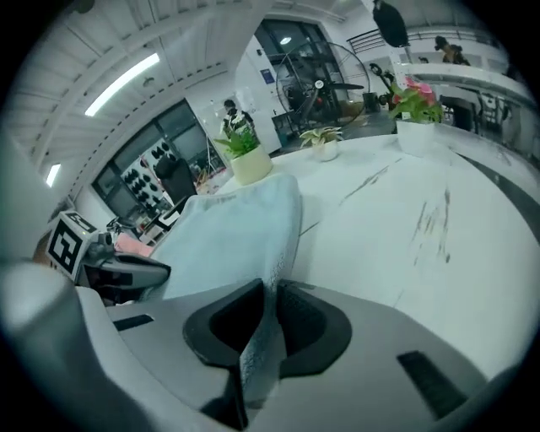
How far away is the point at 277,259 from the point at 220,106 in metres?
3.240

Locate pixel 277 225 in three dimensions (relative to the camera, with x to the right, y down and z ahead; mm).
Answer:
(7, 8, 147)

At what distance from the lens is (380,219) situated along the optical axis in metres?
0.112

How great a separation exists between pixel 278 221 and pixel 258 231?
27 mm

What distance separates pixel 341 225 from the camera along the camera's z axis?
0.130 m

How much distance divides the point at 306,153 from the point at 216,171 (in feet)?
10.814

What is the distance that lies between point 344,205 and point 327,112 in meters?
4.890

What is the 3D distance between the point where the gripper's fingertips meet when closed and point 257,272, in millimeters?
19

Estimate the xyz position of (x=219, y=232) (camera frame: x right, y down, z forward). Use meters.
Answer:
(-0.078, 0.021, 0.187)

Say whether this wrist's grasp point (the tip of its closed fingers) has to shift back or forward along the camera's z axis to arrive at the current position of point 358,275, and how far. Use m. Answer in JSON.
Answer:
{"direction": "back", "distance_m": 0.019}

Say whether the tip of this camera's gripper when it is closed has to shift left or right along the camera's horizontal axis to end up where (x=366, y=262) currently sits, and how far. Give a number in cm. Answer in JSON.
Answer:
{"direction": "right", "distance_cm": 8.9}

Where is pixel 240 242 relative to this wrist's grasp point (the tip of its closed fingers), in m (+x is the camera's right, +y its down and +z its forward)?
(-0.031, -0.023, 0.046)

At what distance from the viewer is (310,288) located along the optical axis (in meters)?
0.083

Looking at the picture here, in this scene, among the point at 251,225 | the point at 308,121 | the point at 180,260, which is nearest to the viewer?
the point at 251,225

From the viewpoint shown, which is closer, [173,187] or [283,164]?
[283,164]

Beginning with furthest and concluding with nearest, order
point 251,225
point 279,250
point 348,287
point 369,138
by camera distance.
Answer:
point 369,138
point 251,225
point 279,250
point 348,287

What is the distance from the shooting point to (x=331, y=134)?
0.231 meters

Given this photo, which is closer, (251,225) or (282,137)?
(251,225)

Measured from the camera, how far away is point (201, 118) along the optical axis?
201.7 centimetres

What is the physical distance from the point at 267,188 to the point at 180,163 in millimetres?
1171

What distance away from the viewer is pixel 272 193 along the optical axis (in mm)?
186

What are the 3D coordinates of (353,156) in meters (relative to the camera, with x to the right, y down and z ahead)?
(0.182, -0.138, 0.237)

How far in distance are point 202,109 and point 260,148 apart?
10.787 ft

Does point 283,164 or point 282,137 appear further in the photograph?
point 282,137

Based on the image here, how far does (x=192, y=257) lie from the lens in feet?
0.573

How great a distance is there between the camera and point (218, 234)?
184 millimetres

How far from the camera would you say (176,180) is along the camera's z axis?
1045mm
